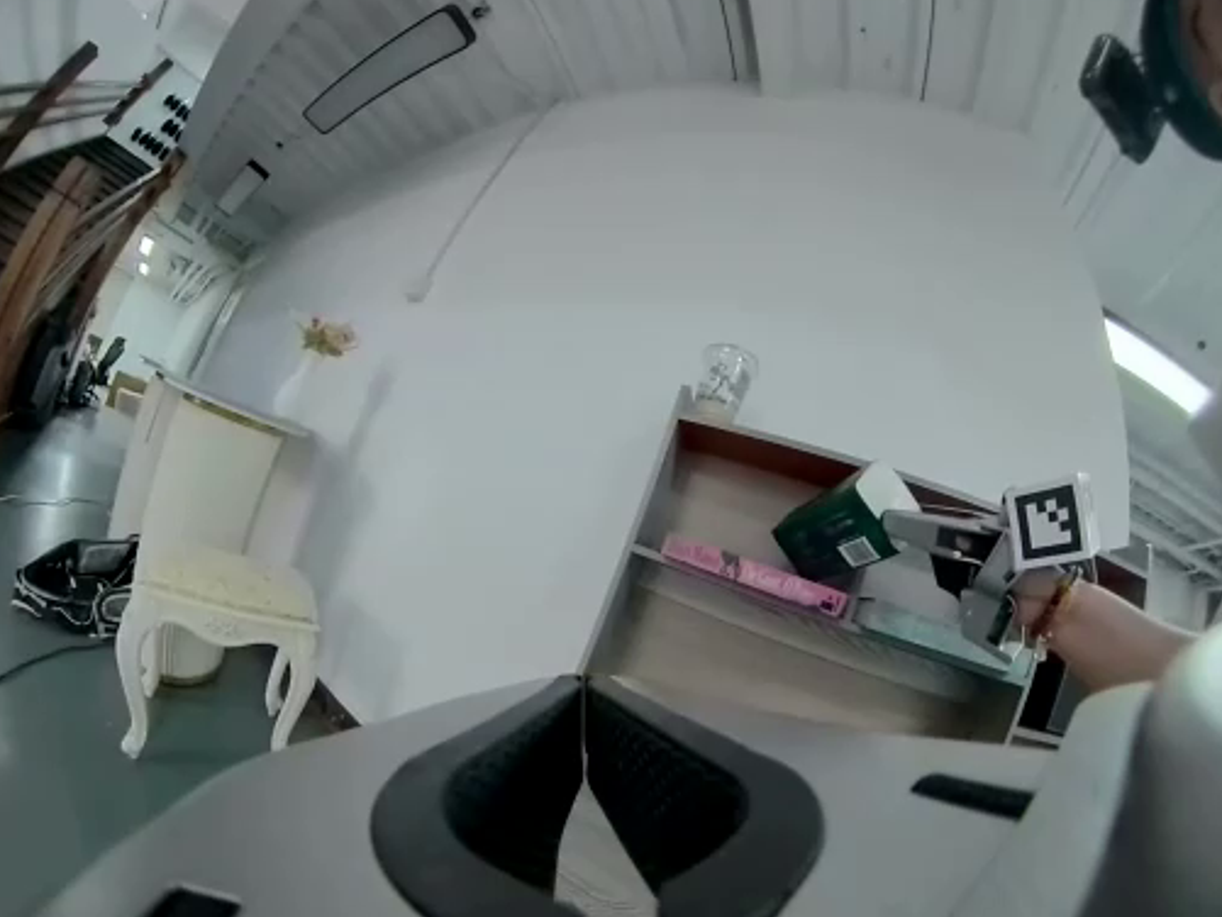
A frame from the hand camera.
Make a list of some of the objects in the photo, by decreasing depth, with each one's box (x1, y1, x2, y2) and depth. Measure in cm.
dried yellow flower: [300, 317, 359, 359], 87.7 cm
white vase: [271, 351, 320, 424], 84.0 cm
wooden shelf: [678, 415, 998, 512], 54.2 cm
clear glass jar: [693, 344, 759, 422], 51.9 cm
wooden shelf: [632, 544, 1027, 695], 50.8 cm
pink box: [661, 534, 846, 617], 41.6 cm

